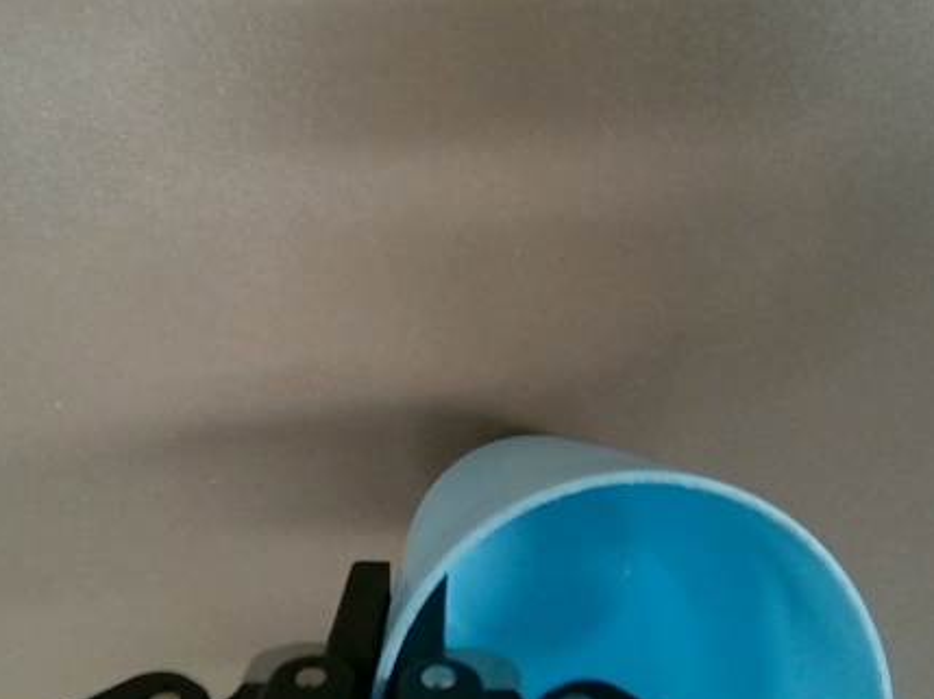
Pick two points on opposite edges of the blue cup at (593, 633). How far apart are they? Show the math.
Physical size: about 8.1 cm
Edge pixels: (385, 635), (875, 632)
Apparent size = sqrt((875 - 385)^2 + (635 - 632)^2) = 490 px
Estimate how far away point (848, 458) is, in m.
0.203
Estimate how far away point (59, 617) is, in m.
0.210
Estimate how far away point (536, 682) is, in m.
0.198
